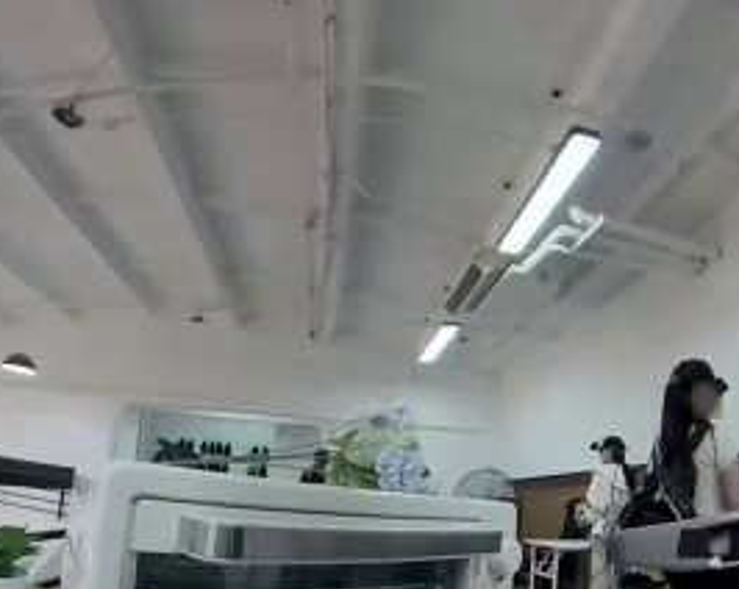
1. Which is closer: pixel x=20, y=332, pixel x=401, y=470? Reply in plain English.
Pixel x=401, y=470 is closer to the camera.
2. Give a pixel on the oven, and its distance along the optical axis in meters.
x=295, y=557, 0.2 meters
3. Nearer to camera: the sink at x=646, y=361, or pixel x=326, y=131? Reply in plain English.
I'd need a view that shows the sink, and this one doesn't.
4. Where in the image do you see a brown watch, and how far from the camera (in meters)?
I can't spot any brown watch.
